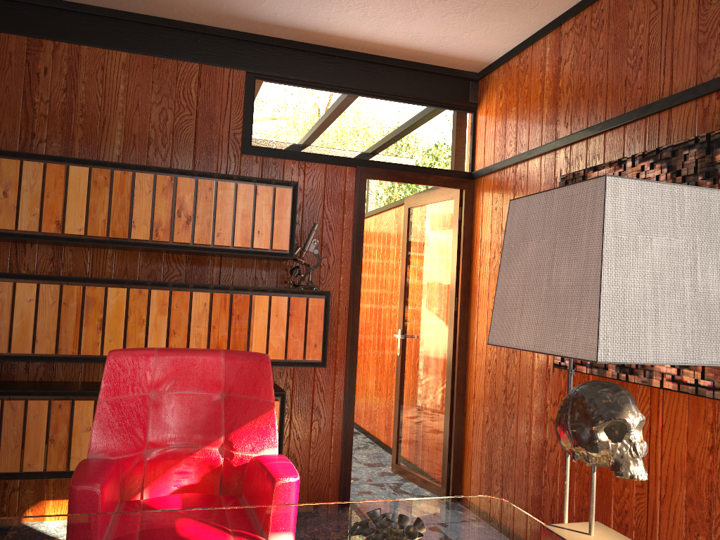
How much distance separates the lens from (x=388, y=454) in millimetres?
4768

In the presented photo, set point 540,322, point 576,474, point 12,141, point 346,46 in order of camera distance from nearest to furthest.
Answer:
point 540,322, point 576,474, point 12,141, point 346,46

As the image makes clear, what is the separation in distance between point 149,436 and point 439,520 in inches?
42.7

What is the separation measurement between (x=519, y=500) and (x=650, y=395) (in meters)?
1.07

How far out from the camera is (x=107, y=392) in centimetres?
201

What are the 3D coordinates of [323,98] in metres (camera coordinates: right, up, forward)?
(-0.21, 0.97, 3.54)

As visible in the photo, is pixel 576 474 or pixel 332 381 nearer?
pixel 576 474

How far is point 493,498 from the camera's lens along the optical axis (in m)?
1.73

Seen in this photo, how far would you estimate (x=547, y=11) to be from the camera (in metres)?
2.96

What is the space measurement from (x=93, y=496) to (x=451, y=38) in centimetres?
275

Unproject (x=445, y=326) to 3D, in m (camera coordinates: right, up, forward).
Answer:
(0.53, -0.35, 3.87)

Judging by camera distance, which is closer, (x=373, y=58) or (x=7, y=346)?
(x=7, y=346)

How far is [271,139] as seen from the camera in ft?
11.3

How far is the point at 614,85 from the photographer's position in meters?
2.61

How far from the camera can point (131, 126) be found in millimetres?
3203

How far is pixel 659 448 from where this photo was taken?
2248mm

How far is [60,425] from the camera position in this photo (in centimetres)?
277

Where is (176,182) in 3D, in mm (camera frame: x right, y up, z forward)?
(-879, 419, 2982)

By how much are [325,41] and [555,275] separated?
280 centimetres

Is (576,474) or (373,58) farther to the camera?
(373,58)

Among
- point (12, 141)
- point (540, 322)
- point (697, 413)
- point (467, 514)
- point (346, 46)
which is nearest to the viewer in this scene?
point (540, 322)

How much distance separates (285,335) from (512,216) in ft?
6.82

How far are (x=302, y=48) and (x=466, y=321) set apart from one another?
5.99ft
